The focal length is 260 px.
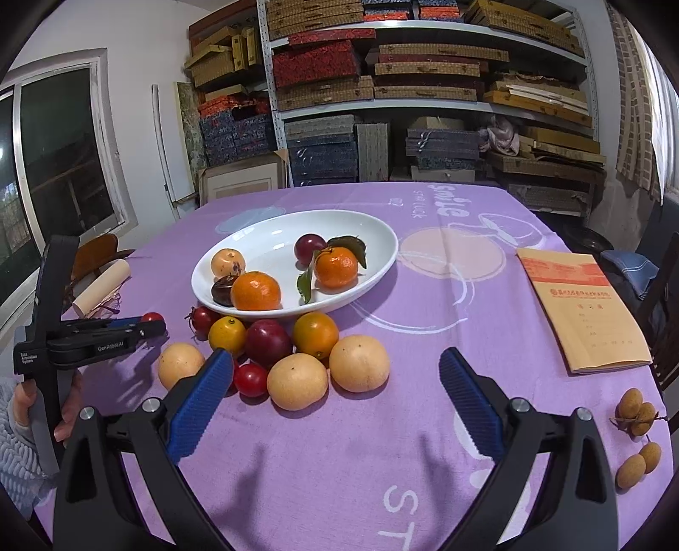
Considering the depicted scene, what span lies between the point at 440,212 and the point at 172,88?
175.6 centimetres

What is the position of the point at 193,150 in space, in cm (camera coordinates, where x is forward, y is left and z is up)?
(141.1, 95.8, 87.1)

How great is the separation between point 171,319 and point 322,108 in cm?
131.4

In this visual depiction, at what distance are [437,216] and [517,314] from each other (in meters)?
0.276

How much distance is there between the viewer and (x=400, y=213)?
471mm

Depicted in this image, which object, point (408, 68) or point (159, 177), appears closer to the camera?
point (408, 68)

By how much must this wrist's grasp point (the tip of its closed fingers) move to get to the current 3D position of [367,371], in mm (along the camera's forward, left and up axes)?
(39, -20, -26)

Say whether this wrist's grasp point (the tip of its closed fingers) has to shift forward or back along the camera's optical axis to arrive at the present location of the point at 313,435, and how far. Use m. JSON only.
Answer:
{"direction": "forward", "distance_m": 0.025}

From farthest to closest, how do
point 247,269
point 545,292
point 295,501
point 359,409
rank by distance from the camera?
point 247,269 > point 545,292 > point 359,409 > point 295,501

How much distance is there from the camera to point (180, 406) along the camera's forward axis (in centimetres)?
6.5

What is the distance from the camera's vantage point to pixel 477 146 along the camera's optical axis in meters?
1.093

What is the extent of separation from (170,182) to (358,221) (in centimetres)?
150.6

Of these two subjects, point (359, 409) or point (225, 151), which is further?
point (225, 151)

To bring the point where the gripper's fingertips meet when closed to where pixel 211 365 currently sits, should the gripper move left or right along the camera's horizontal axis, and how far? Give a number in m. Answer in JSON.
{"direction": "left", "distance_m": 0.050}

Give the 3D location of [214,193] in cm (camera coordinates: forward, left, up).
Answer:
(147.1, 77.3, 54.7)

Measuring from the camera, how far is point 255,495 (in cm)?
11.6

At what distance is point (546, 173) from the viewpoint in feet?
2.980

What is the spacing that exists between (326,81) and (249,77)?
2.283 feet

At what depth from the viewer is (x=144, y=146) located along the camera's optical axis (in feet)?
3.484

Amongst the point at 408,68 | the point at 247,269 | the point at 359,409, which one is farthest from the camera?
the point at 408,68

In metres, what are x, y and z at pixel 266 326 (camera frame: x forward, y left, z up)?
(0.199, 0.054, -0.037)

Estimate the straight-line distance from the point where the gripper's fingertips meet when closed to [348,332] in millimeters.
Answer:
107

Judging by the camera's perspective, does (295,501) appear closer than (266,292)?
Yes

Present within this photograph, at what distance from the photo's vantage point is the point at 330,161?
134.6 cm

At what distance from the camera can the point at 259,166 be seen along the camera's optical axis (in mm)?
1342

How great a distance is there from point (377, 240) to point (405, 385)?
20.0 cm

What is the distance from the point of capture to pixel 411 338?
218mm
